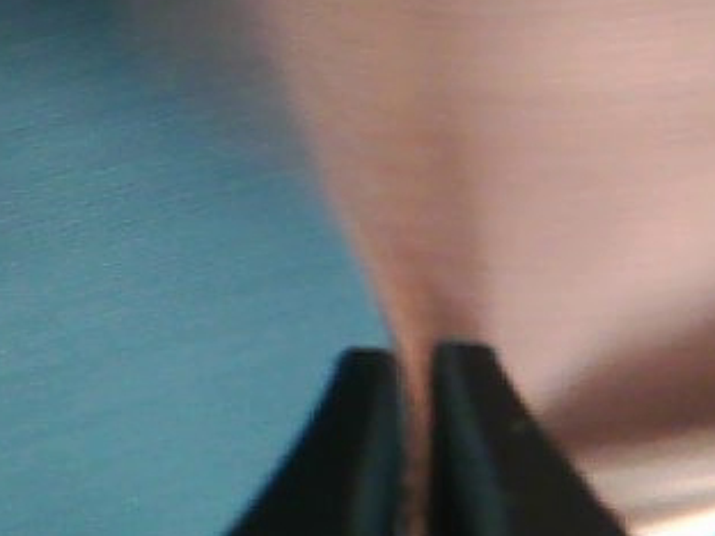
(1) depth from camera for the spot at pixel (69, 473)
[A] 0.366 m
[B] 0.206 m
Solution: B
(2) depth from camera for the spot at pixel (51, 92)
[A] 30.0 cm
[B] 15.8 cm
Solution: B
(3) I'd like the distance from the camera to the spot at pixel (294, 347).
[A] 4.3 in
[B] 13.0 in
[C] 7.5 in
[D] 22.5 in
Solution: C
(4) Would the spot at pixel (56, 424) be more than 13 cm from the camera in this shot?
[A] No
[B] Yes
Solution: B
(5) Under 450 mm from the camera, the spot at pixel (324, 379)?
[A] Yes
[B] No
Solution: A
